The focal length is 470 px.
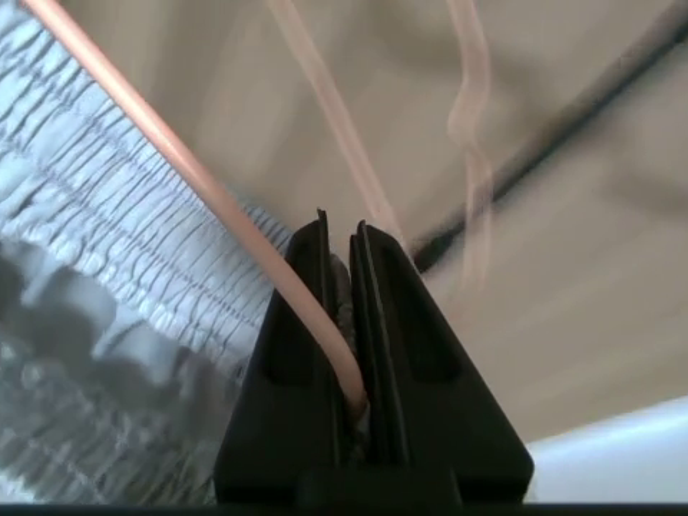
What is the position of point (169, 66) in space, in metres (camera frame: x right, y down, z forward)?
(-0.245, -0.270, 0.640)

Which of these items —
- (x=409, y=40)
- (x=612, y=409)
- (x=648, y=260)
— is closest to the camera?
(x=409, y=40)

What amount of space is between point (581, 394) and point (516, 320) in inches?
12.46

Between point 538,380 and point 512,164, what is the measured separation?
61.9cm

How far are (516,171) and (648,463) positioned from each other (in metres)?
0.78

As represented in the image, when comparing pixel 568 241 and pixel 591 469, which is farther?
pixel 591 469

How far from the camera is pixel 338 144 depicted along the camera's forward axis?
70.2 centimetres

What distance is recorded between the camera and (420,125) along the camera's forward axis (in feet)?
2.15

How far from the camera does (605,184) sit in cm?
68.8

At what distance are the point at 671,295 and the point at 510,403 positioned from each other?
48.2 centimetres

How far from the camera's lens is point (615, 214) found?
0.73 meters

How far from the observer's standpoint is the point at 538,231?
0.77m

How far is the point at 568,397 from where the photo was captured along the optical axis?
3.658 feet

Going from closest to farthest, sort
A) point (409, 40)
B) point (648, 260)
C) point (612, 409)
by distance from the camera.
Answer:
point (409, 40), point (648, 260), point (612, 409)

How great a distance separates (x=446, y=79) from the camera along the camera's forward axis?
1.975 ft

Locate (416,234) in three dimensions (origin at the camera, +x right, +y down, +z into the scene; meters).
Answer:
(0.123, -0.040, 0.814)

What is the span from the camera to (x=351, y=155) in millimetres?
714

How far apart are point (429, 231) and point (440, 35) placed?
328 mm

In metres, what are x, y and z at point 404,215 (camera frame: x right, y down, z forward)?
(0.098, -0.069, 0.776)

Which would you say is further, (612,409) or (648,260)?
(612,409)

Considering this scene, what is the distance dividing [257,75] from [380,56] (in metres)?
0.17

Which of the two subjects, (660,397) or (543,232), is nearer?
(543,232)

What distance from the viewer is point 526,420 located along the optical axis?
4.081 feet
